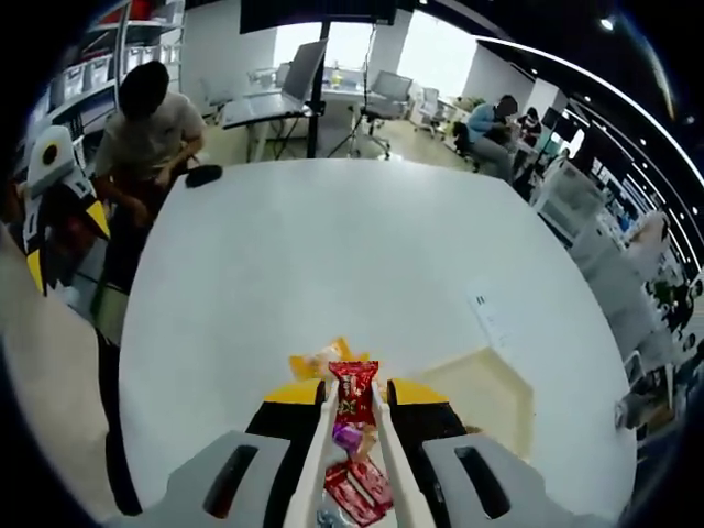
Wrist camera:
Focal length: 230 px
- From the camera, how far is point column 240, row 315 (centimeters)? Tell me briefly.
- From where the picture was taken, point column 240, row 315 is about 27.5 cm away.
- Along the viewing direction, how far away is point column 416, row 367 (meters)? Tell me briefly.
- The range from the camera to point column 416, row 367 is 0.274 m.
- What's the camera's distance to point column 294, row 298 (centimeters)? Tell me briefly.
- The distance between the lens and point column 294, row 298 is 30.7 cm.
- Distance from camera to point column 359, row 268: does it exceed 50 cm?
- nope
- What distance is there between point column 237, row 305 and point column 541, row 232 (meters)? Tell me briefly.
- Point column 237, row 305 and point column 541, row 232 sit about 0.867 m from each other.
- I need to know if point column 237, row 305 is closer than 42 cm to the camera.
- yep
